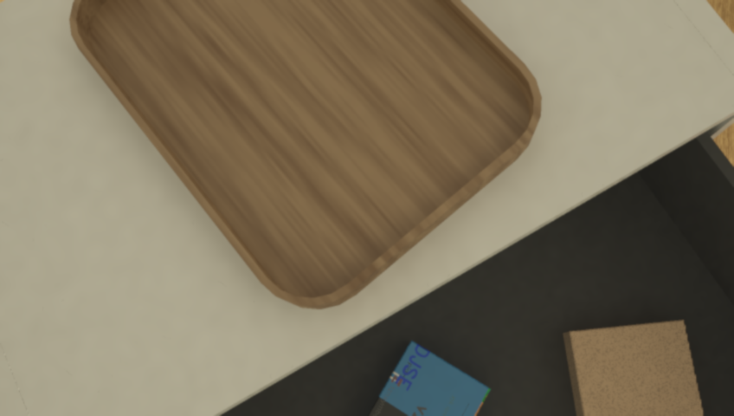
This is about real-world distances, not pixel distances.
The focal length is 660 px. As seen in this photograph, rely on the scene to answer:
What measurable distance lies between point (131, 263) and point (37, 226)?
65 mm

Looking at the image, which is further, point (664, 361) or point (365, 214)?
point (664, 361)

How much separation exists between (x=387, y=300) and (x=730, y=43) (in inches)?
9.85

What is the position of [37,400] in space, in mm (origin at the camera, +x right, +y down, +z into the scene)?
(-188, 110, 378)

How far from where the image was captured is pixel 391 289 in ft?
1.226

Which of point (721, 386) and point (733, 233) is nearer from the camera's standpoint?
point (733, 233)

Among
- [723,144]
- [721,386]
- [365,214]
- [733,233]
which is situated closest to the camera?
[365,214]

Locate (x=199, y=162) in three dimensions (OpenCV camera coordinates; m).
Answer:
(-0.101, -0.027, 0.399)

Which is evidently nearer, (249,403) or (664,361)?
(664,361)

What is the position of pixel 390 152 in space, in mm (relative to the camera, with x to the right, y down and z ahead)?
(14, -33, 389)

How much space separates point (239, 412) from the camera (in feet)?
1.674

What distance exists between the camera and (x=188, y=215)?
1.298ft

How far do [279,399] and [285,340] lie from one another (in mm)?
156

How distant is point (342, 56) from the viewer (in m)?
0.407

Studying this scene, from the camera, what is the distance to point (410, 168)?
386 mm

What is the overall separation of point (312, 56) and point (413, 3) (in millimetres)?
71

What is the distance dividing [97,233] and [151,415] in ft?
0.370

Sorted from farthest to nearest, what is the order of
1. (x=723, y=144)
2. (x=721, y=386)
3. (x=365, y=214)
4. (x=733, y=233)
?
(x=723, y=144) → (x=721, y=386) → (x=733, y=233) → (x=365, y=214)

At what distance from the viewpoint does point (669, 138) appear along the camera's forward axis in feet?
1.242

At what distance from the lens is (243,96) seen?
40.7 centimetres

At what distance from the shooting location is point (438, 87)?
1.299 ft

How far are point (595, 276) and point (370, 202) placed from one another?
0.726 feet

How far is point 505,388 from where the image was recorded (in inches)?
19.51
